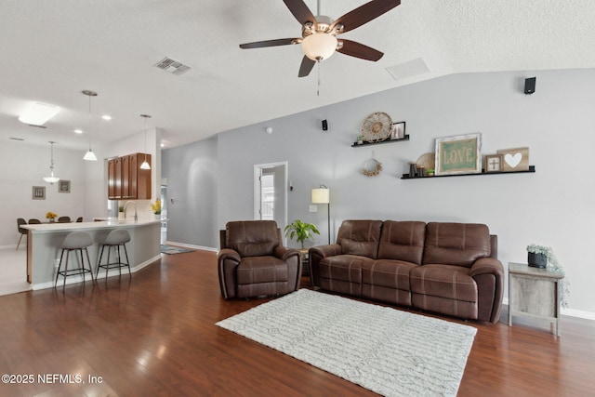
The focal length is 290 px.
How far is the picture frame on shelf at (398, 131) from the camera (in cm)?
433.6
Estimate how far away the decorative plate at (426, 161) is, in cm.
410.5
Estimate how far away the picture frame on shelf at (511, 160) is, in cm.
345.9
